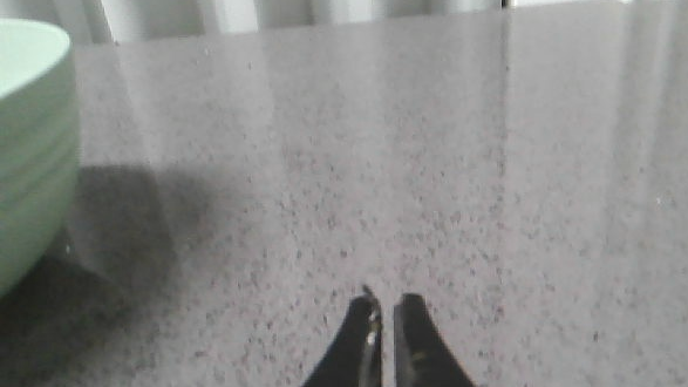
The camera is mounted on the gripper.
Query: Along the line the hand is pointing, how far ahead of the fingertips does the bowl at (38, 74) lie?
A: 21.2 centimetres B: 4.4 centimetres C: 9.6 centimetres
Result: C: 9.6 centimetres
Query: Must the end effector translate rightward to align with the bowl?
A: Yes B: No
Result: B: No
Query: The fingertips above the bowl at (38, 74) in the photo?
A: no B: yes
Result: A: no
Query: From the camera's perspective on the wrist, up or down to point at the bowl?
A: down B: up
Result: B: up
